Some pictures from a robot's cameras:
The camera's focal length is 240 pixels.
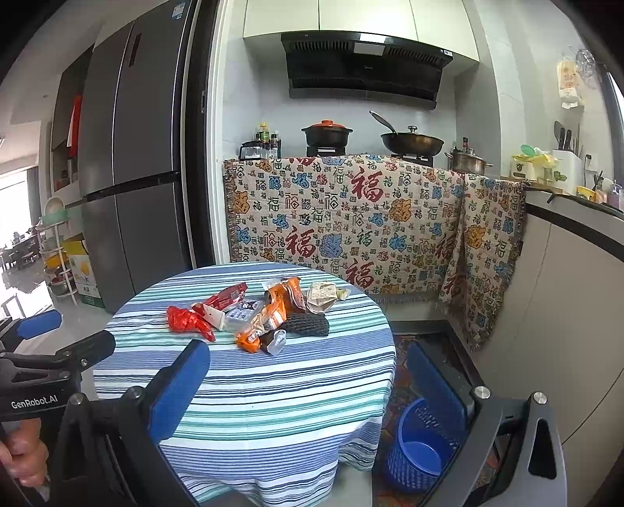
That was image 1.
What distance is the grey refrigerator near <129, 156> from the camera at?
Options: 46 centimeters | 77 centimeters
77 centimeters
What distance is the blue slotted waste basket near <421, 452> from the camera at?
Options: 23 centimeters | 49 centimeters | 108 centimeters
49 centimeters
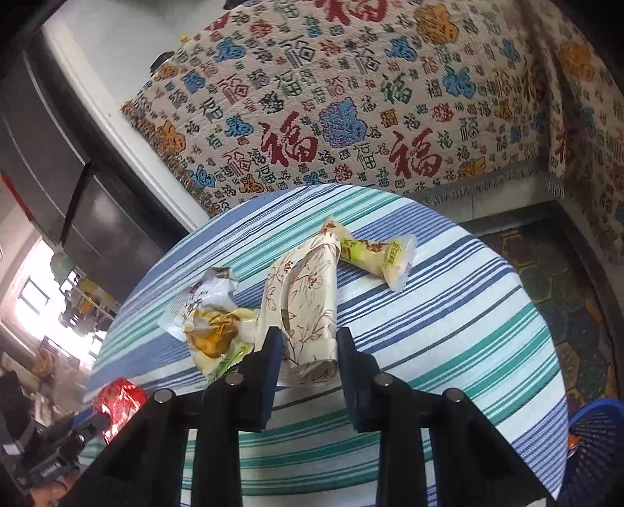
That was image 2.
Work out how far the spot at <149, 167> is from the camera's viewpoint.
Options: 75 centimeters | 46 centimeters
46 centimeters
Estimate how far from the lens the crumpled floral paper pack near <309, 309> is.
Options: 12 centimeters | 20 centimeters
12 centimeters
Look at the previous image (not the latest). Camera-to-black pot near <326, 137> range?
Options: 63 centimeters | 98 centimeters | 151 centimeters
98 centimeters
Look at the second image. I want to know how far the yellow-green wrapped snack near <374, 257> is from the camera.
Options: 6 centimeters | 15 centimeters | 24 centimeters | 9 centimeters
15 centimeters
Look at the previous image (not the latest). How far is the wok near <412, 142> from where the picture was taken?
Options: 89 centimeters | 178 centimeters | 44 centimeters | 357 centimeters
89 centimeters
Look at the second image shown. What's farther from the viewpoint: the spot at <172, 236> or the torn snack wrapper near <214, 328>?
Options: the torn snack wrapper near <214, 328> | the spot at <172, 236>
the spot at <172, 236>
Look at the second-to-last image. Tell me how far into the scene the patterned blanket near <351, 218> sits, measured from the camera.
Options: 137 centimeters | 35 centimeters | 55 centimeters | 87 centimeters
87 centimeters
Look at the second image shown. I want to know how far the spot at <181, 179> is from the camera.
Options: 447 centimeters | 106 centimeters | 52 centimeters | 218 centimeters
52 centimeters
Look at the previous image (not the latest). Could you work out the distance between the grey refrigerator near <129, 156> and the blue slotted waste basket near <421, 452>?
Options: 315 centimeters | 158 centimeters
158 centimeters
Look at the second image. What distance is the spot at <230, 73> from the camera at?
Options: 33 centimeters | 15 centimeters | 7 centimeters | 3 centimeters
33 centimeters
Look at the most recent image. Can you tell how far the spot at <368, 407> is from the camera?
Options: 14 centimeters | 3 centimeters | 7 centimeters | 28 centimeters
7 centimeters
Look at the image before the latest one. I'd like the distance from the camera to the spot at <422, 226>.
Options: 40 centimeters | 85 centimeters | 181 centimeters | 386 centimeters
85 centimeters
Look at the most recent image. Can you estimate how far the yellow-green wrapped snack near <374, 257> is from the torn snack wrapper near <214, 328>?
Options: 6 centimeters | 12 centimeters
12 centimeters
